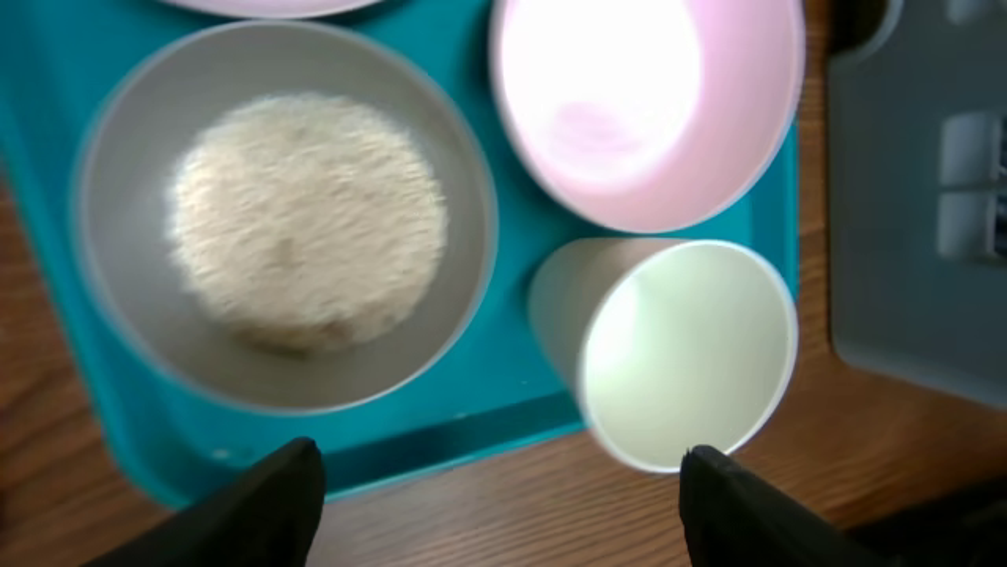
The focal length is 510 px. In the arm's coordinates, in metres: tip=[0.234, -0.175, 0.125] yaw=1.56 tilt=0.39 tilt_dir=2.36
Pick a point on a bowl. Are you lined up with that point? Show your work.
Bowl: at (246, 60)
Where the gripper would land: (429, 329)
Error right in the picture ~ -0.055 m
Error up in the picture ~ 0.088 m
Picture right, in the arm's axes = (cos(yaw), sin(yaw)) = (cos(1.56), sin(1.56)) = (0.011, 1.000)
Picture up, in the arm's axes = (-sin(yaw), cos(yaw)) = (-1.000, 0.011)
Move = error right * picture right + error up * picture up = -0.055 * (0.011, 1.000) + 0.088 * (-1.000, 0.011) = (-0.089, -0.054) m
New position = tip + move = (0.234, -0.175) + (-0.089, -0.054) = (0.145, -0.229) m
Length of the move = sqrt((-0.089)**2 + (-0.054)**2) = 0.104 m
Lined up (within 0.02 m)? 0.104 >= 0.02, so no
